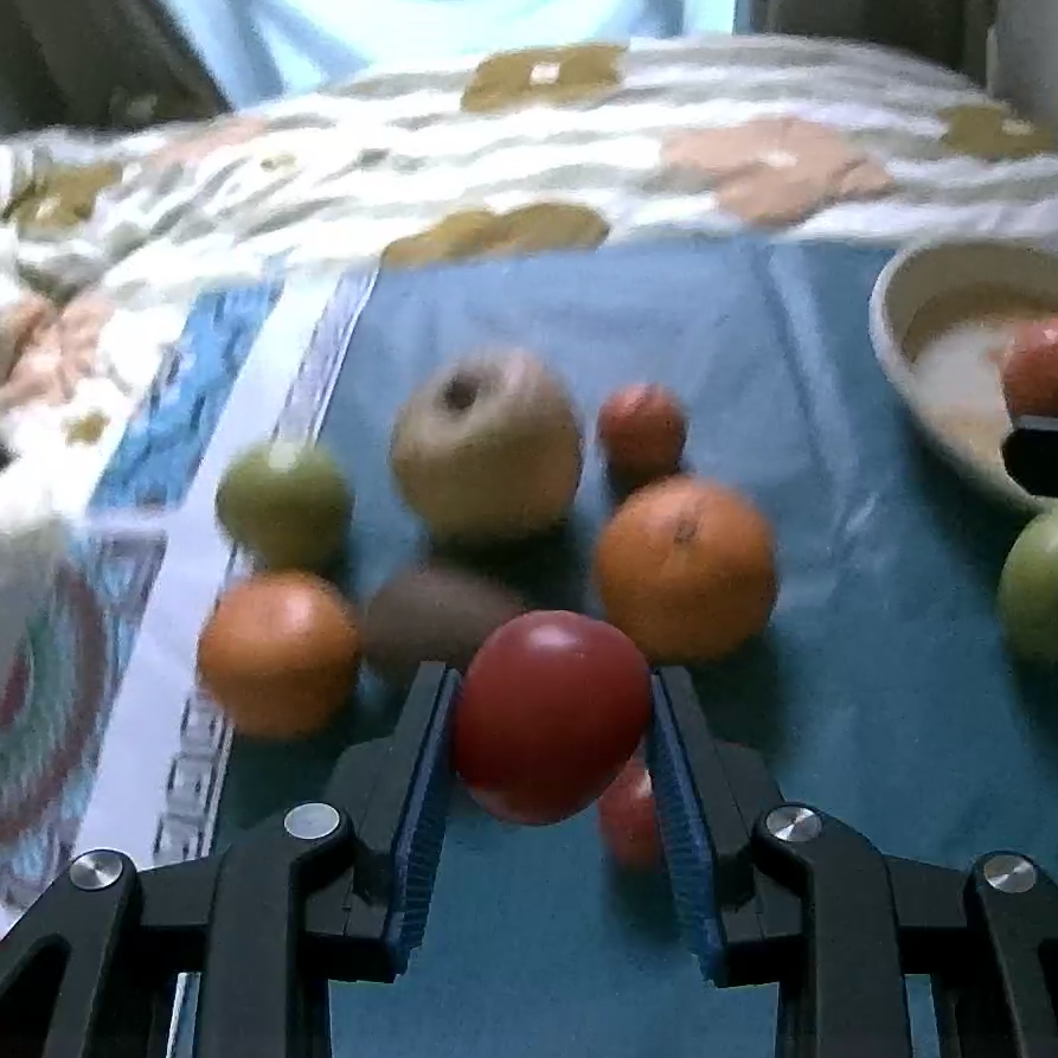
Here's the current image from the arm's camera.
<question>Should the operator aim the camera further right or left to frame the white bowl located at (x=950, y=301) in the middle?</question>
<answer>Right.</answer>
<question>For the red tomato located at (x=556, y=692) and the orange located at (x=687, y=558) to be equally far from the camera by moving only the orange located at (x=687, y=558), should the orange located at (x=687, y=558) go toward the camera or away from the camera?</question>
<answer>Toward the camera.</answer>
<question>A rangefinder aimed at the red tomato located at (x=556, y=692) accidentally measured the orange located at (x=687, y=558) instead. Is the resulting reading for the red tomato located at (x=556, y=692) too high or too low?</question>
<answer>Too high.</answer>
